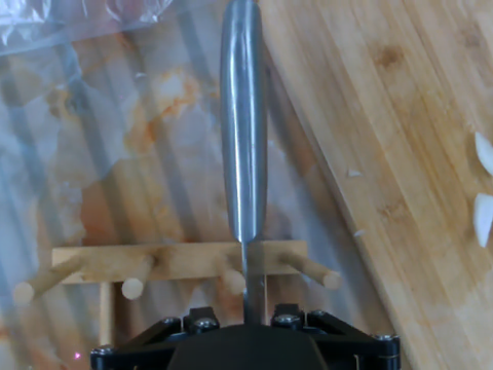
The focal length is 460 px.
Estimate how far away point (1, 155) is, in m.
0.292
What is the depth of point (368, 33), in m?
0.310
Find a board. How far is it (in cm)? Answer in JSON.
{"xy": [410, 122], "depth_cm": 31.2}
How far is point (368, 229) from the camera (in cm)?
30.5
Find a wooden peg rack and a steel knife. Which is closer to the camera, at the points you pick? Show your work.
Wooden peg rack: at (174, 261), depth ~ 28.9 cm
Steel knife: at (244, 134), depth ~ 21.7 cm
Compare the depths: 21.7 < 28.9
Closer: steel knife
